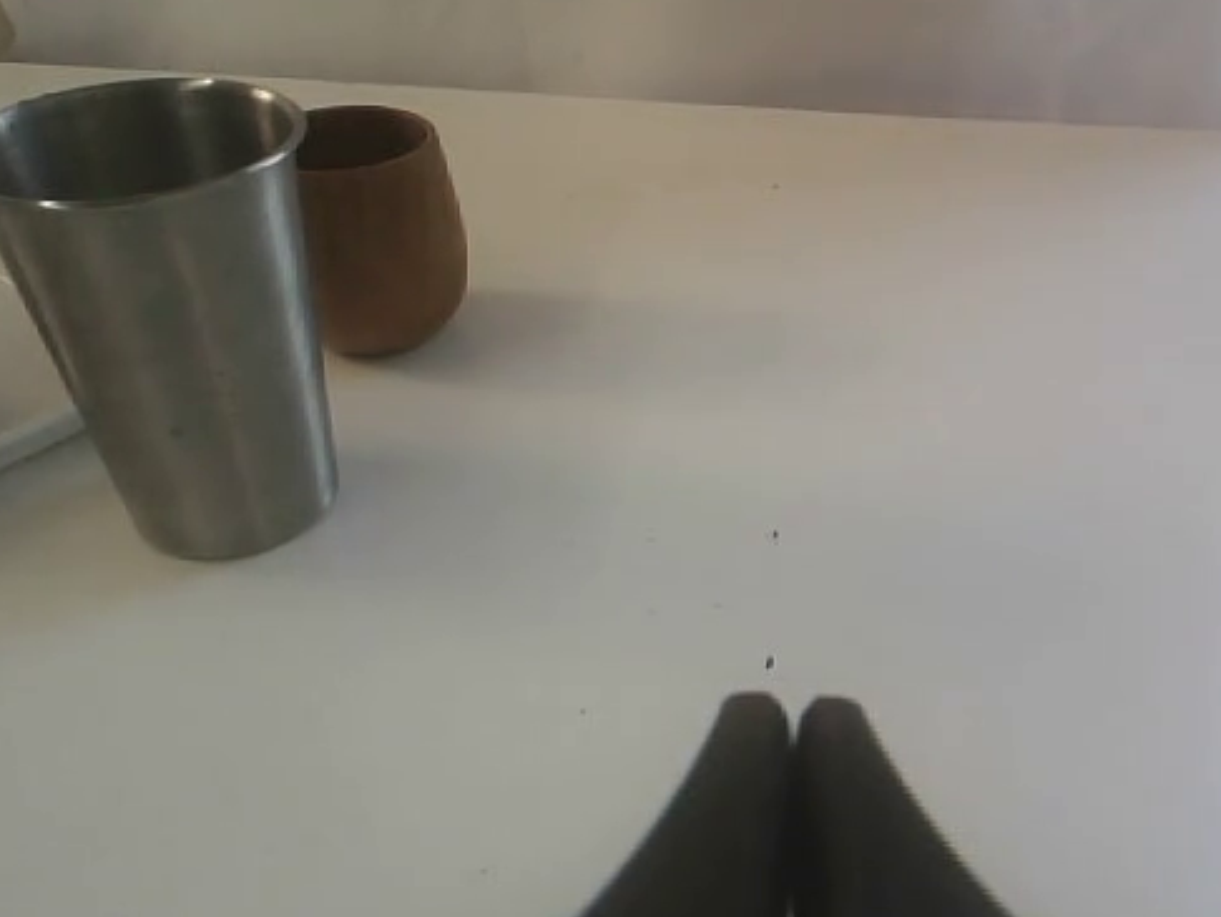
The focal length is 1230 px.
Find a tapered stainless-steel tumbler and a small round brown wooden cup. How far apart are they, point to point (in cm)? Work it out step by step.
Tapered stainless-steel tumbler: at (167, 320), depth ≈ 31.3 cm
Small round brown wooden cup: at (380, 224), depth ≈ 42.3 cm
Offset across the image ≈ 5.1 cm
Depth offset = 42.3 - 31.3 = 11.0 cm
Total distance = sqrt(offset across the image^2 + depth offset^2) = sqrt(5.1^2 + 11.0^2) = 12.1 cm
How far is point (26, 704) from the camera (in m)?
0.32
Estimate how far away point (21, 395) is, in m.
0.43
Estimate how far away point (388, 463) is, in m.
0.41
